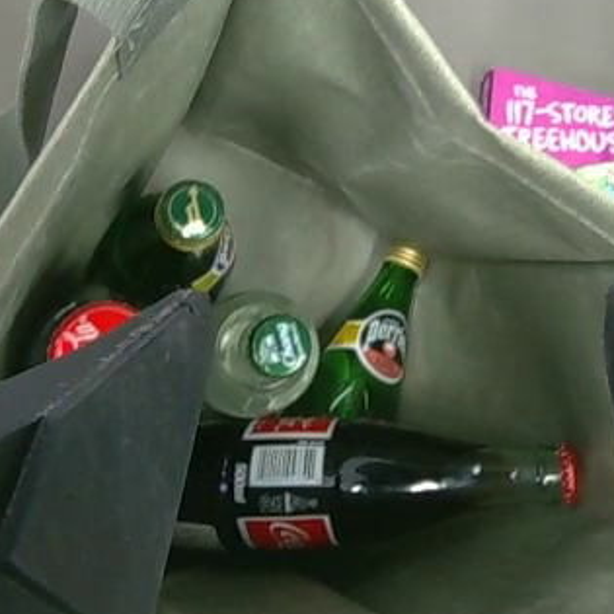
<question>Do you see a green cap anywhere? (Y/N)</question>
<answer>Y</answer>
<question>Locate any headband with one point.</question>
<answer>not in the image</answer>
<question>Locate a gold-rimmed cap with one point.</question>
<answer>[180, 236]</answer>
